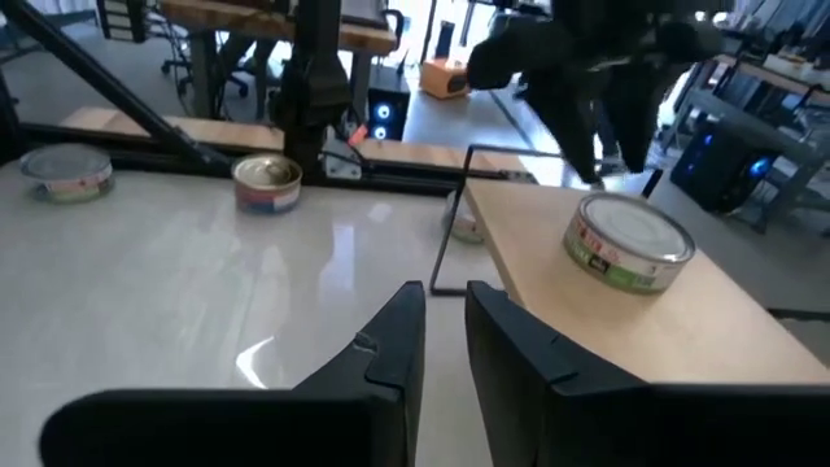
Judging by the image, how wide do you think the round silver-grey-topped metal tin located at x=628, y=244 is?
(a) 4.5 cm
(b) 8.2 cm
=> b
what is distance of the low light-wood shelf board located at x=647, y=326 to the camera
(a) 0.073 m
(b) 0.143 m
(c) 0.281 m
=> c
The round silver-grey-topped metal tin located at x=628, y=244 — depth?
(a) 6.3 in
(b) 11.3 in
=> b
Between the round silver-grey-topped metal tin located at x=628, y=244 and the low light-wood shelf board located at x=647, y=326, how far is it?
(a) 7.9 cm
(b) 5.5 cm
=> b
